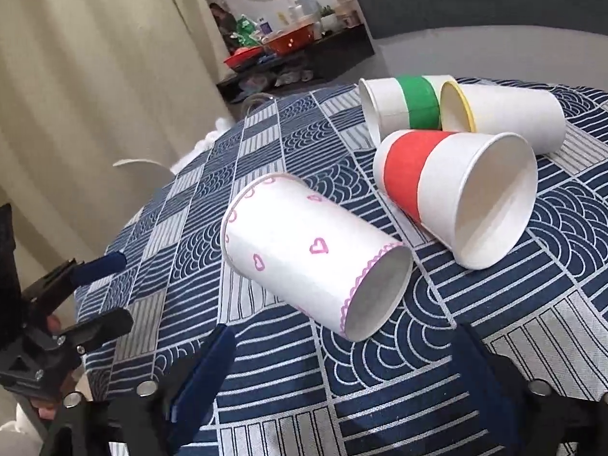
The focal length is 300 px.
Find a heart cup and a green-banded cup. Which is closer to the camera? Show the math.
Heart cup: pixel (311, 259), depth ≈ 13.1 cm
Green-banded cup: pixel (403, 104), depth ≈ 23.3 cm
Compare the depths: 13.1 < 23.3
Answer: heart cup
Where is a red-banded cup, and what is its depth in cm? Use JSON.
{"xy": [456, 191], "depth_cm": 12.5}
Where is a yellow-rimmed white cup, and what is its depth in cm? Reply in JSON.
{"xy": [505, 114], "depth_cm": 16.4}
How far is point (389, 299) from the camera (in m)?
0.156
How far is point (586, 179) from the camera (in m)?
0.164
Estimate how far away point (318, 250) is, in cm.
13.1
